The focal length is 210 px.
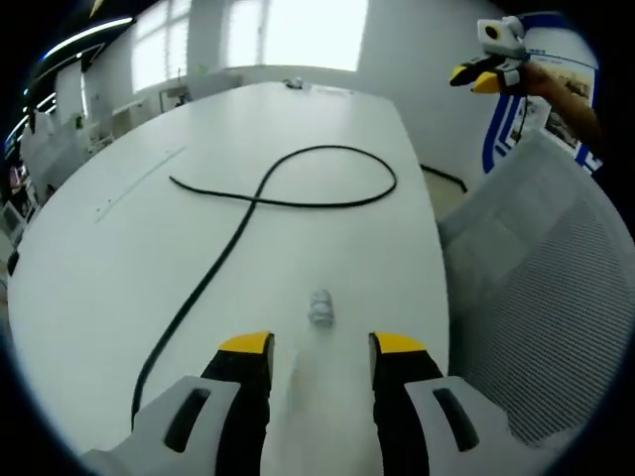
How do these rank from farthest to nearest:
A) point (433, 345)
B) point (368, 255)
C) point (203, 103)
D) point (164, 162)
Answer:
1. point (203, 103)
2. point (164, 162)
3. point (368, 255)
4. point (433, 345)

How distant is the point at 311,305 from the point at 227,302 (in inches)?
3.37

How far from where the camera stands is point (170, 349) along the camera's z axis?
0.475ft

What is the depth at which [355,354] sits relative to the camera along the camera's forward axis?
0.174 meters

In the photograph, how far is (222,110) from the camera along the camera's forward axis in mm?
681

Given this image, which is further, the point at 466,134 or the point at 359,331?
the point at 466,134

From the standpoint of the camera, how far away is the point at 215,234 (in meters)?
0.248

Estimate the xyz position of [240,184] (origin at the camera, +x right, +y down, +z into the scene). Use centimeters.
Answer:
(-13.4, -9.2, 32.4)

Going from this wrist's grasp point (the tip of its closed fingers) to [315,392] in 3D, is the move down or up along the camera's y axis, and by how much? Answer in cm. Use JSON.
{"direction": "down", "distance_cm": 7.4}

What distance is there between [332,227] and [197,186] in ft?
0.798

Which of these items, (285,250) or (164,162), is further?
(164,162)

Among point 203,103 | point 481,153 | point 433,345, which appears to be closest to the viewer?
point 433,345

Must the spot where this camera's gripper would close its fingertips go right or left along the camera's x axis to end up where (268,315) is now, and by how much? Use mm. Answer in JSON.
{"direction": "left", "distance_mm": 54}

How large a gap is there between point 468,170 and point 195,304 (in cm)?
274.9

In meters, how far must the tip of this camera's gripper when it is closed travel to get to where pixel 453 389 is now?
0.080

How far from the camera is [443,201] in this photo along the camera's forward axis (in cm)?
179.9

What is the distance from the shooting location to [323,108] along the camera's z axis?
0.774 m

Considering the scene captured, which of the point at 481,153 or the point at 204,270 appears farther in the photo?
the point at 481,153

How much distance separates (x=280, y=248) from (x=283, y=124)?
19.16 inches

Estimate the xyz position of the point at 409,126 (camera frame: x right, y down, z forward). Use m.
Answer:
(0.957, -1.227, 1.878)

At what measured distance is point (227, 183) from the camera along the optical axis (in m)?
0.324

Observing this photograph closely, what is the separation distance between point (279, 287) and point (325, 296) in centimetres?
5.0

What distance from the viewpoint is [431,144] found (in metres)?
1.928

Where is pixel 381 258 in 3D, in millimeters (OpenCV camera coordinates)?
(77, 23, 256)

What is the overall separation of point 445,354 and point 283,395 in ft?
0.570

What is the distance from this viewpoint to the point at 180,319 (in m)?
0.168

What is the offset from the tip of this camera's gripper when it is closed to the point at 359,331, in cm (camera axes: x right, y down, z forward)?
(3.5, 3.2, 7.5)
